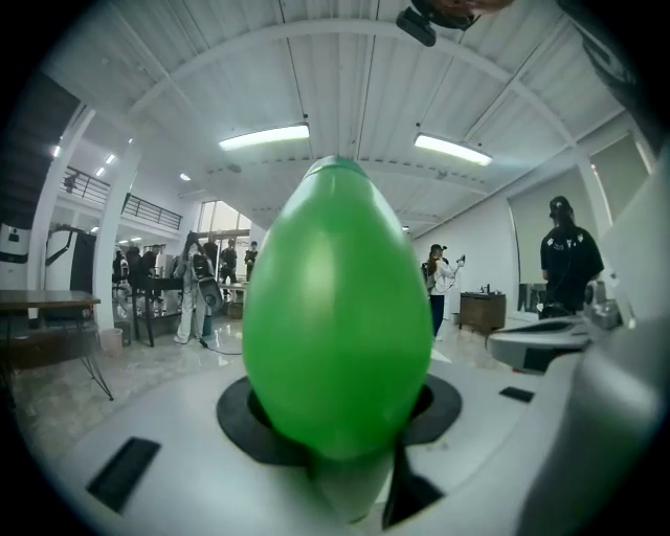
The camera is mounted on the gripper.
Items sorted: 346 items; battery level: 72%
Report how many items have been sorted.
346 items have been sorted.
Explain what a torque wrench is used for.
A torque wrench is used to tighten a bolt or nut to a set torque.
Say which is more distant from the camera: pixel (200, 314) or the spot at (336, 313).
Pixel (200, 314).
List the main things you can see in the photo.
There is a glossy green egg-shaped object, pale gripper parts with black pads, several people, tables, a wooden cabinet and ceiling lights.
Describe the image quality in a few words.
Wide fisheye view, dark corners, slightly soft
Distance from camera to pixel (336, 273): does it exceed 0.43 ft?
No.
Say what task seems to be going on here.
The gripper seems to be holding or handling a shiny, rounded object in front of the camera.
Depth check: which is nearer the camera, pixel (300, 159) or pixel (469, 286)?
Pixel (300, 159).
Compute the depth of pixel (235, 159) in camera coordinates.
7.0 ft.
